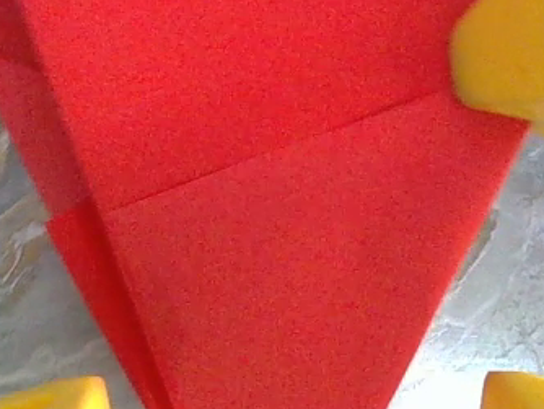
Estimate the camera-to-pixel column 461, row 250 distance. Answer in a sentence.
Pixel column 461, row 250 sits 126 mm from the camera.
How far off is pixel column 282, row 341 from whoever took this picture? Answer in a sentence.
Relative to the camera, pixel column 282, row 341 sits at a depth of 127 mm.
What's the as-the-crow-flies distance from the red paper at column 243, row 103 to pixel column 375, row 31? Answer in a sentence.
The vector from the red paper at column 243, row 103 to pixel column 375, row 31 has a length of 29 mm.
